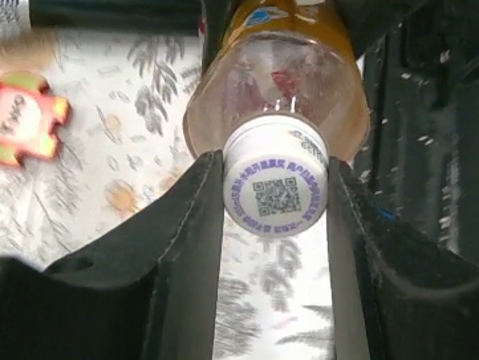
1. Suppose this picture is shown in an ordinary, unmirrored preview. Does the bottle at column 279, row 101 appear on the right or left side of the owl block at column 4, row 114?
right
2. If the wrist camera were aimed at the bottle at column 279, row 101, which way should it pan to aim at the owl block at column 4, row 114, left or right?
left
